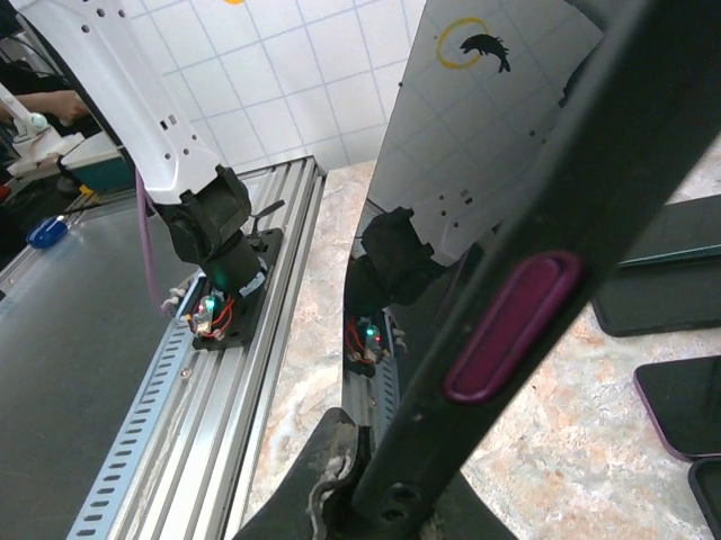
Q: teleop check: sideways distance from claw to the dark phone at (679, 390)?
A: Estimate: 21.2 cm to the right.
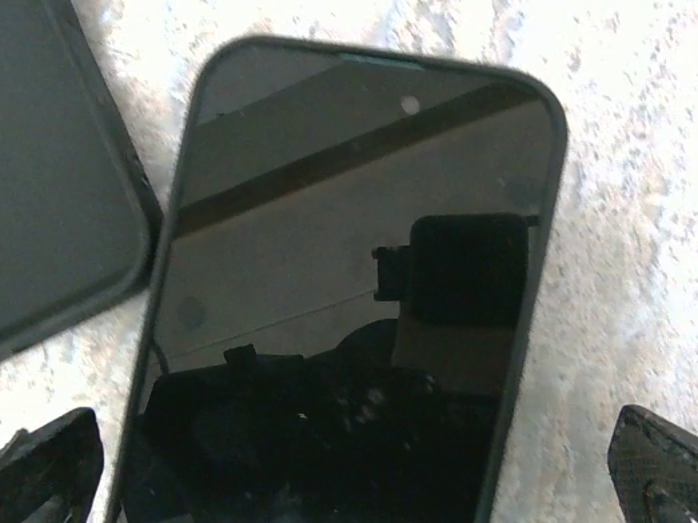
Q: teleop check: sideways distance from claw to the dark phone case at (38, 212)?
A: Estimate: 7.6 cm to the left.
